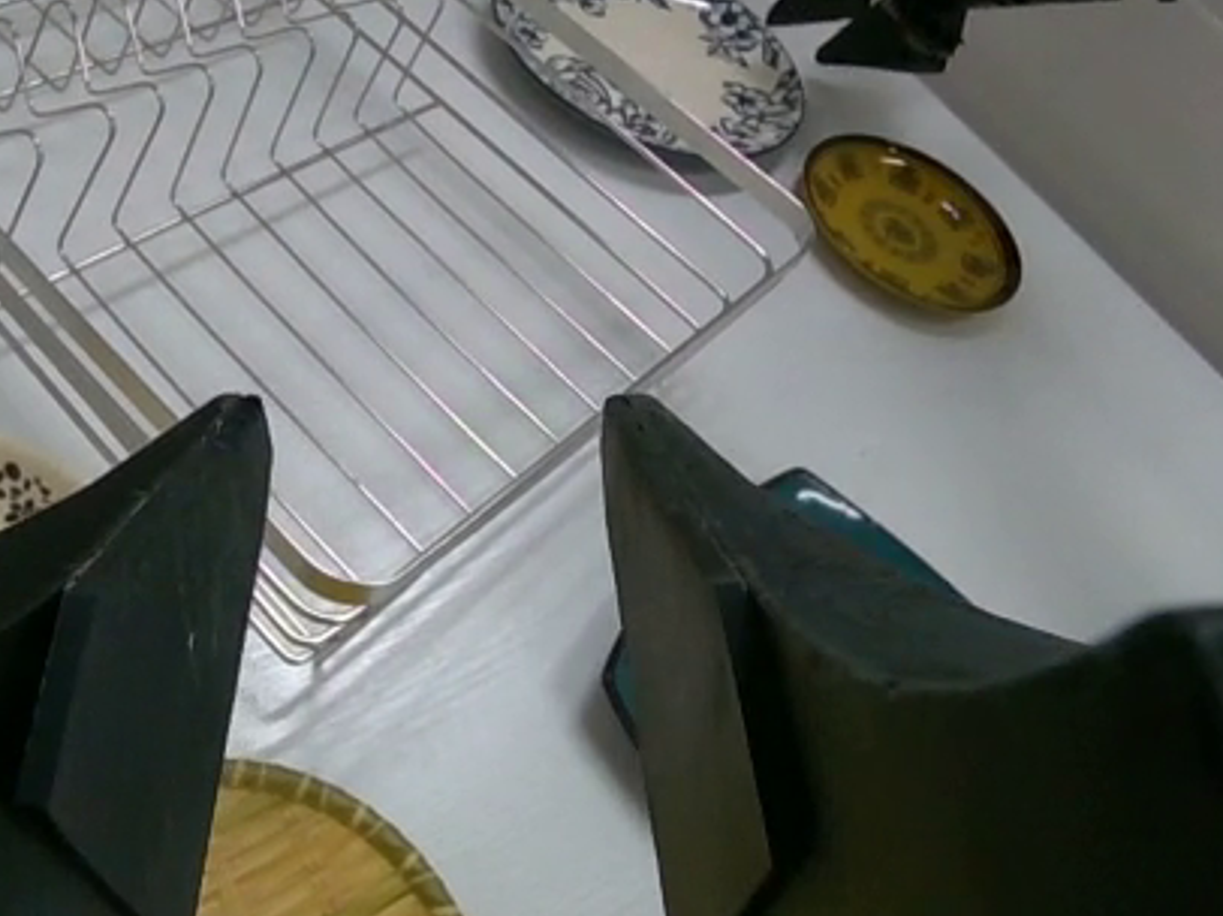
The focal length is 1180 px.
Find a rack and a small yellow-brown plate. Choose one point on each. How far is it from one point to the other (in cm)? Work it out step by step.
Rack: pixel (188, 119), depth: about 61.8 cm
Small yellow-brown plate: pixel (899, 215), depth: about 76.0 cm
Offset across the image: about 42.7 cm
Depth offset = 76.0 - 61.8 = 14.2 cm
Total distance = sqrt(offset across the image^2 + depth offset^2) = sqrt(42.7^2 + 14.2^2) = 45.0 cm
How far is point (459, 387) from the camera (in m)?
0.553
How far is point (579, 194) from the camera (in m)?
0.674
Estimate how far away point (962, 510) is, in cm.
60.3
